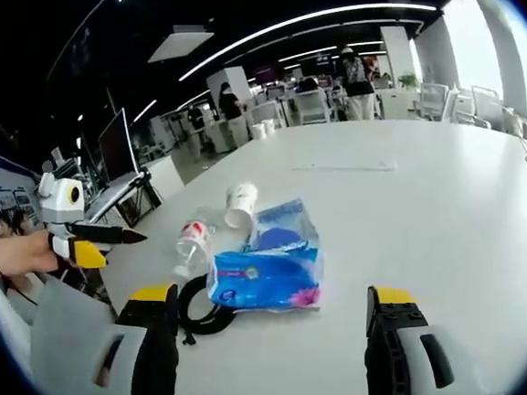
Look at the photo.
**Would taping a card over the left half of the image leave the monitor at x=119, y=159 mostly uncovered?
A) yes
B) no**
B)

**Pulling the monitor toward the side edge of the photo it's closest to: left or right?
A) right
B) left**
B)

